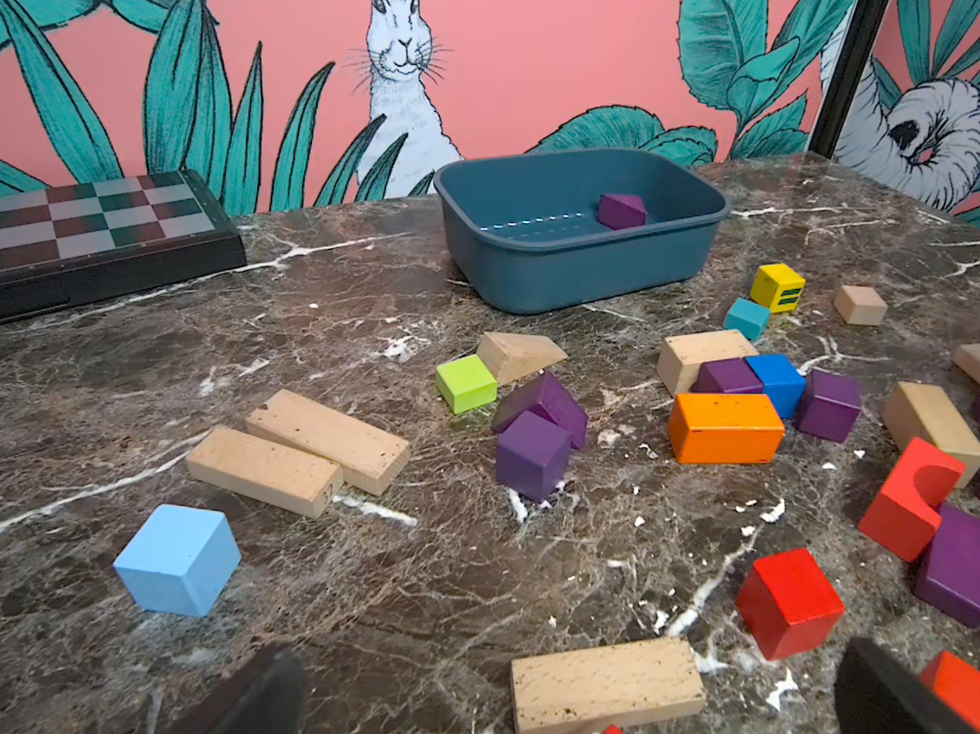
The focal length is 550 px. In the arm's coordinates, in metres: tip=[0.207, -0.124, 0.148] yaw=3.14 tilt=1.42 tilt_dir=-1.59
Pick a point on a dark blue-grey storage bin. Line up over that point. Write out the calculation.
Dark blue-grey storage bin: pixel (538, 258)
Spot straight below the gripper: below the picture
Error right in the picture ≈ -0.011 m
Error up in the picture ≈ 0.316 m
Picture right, in the arm's axes = (cos(yaw), sin(yaw)) = (cos(3.14), sin(3.14)) = (-1.000, 0.002)
Picture up, in the arm's axes = (-sin(yaw), cos(yaw)) = (-0.002, -1.000)
Move = error right × picture right + error up × picture up = -0.011 × (-1.000, 0.002) + 0.316 × (-0.002, -1.000) = (0.010, -0.316) m
Target = tip + move = (0.207, -0.124) + (0.010, -0.316) = (0.217, -0.440) m
Length of the move = √(0.010² + (-0.316)²) = 0.316 m
Lined up already (within 0.02 m)? 0.316 ≥ 0.02, so no
